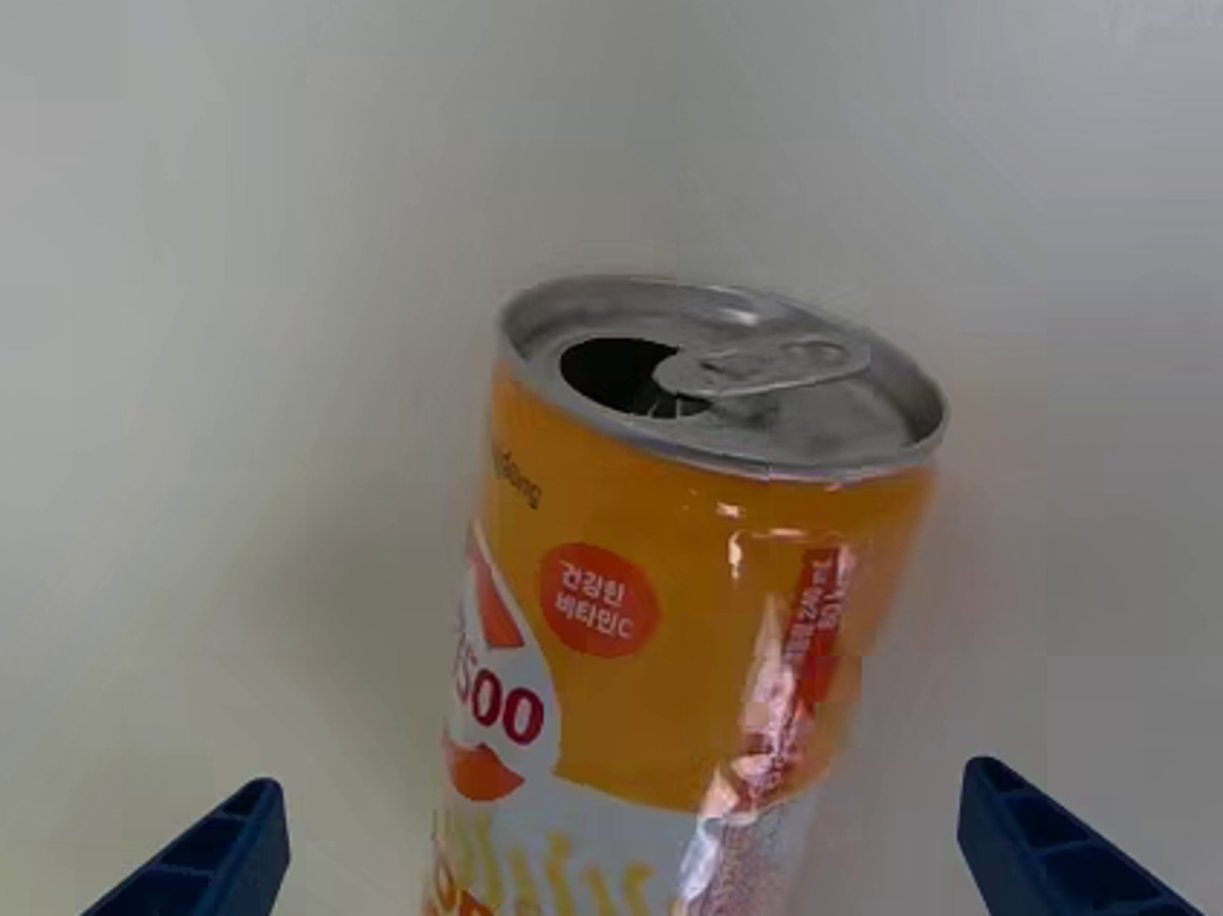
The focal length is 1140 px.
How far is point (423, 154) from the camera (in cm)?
16.3
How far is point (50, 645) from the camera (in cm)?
23.8
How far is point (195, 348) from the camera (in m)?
0.193
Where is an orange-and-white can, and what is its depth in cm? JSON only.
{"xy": [657, 738], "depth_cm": 12.5}
